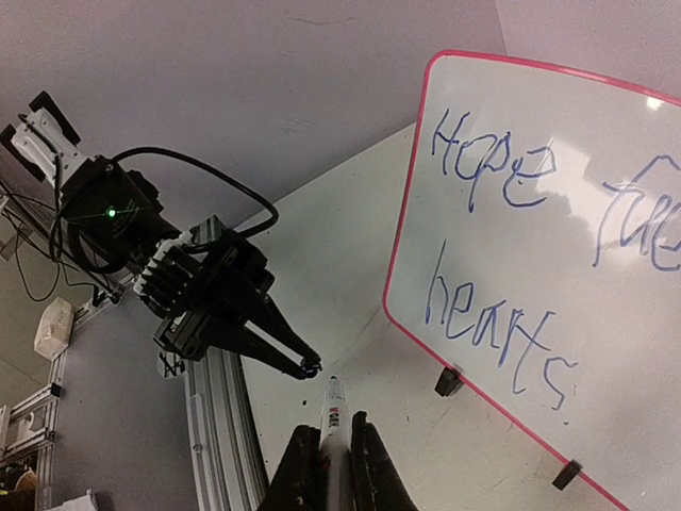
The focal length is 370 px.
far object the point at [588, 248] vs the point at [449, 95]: The point at [449, 95]
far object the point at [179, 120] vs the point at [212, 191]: The point at [212, 191]
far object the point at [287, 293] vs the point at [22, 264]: The point at [22, 264]
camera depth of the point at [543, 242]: 251 mm
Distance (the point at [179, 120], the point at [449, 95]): 505 mm
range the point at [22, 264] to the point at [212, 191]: 512 mm
